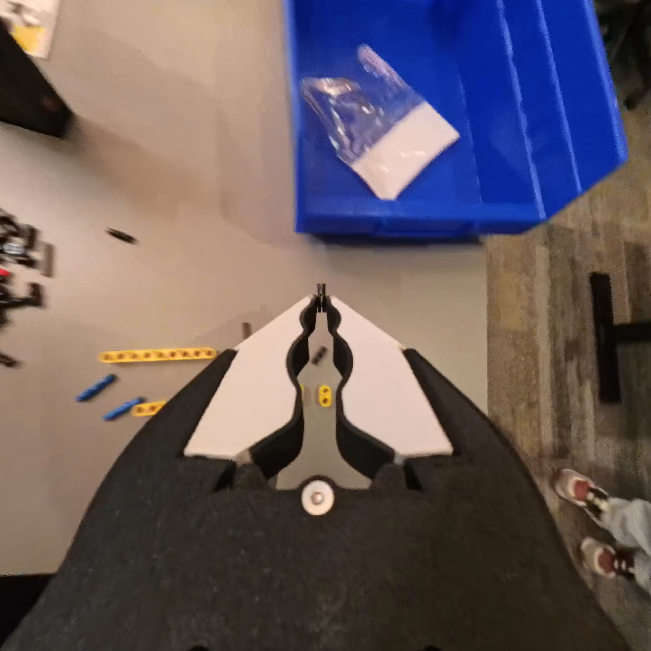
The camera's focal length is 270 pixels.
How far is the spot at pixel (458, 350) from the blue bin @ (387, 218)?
~135 millimeters

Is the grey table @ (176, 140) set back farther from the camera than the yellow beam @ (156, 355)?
yes

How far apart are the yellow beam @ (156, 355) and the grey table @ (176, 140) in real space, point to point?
~174 millimeters

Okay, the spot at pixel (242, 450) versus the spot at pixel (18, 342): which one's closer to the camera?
the spot at pixel (242, 450)

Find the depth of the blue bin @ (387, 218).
~193 millimeters

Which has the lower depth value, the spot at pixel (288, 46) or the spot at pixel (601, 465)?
the spot at pixel (288, 46)

